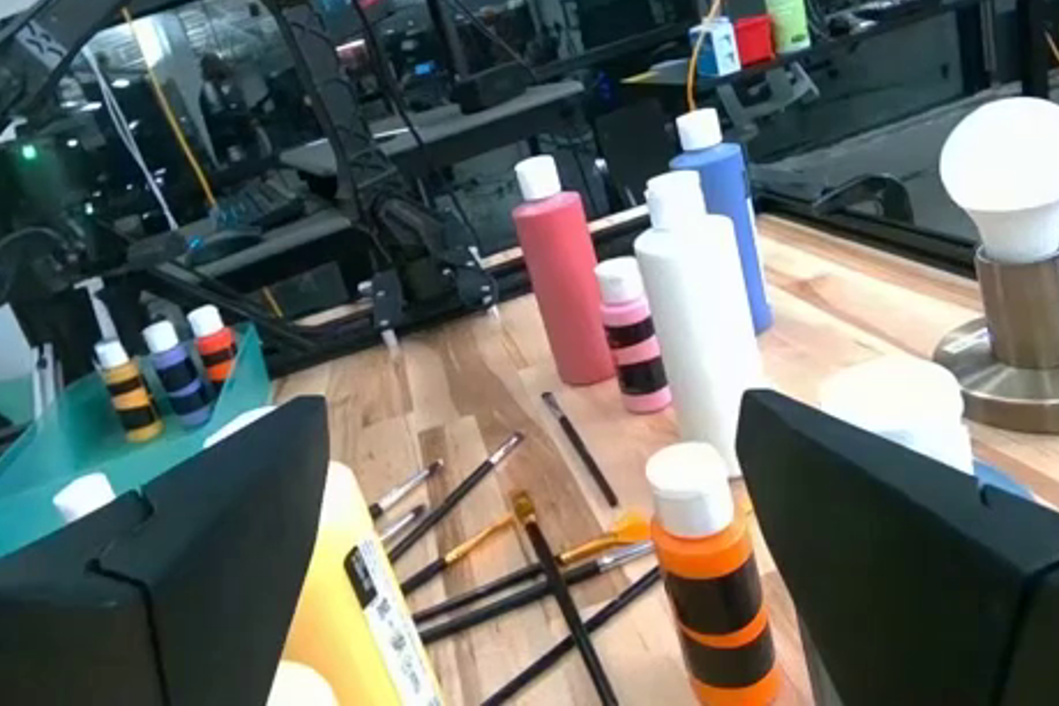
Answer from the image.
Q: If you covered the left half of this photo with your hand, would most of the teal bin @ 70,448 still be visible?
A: no
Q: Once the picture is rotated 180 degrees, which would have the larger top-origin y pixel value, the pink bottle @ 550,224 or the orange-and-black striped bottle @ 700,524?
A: the pink bottle
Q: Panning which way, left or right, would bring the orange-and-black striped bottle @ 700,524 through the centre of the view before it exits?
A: right
